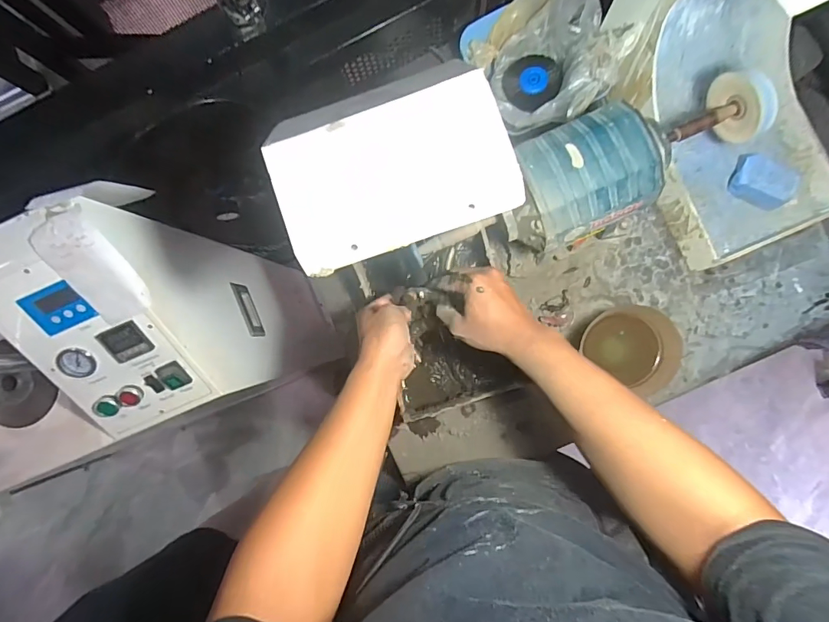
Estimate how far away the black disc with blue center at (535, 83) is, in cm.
64.2
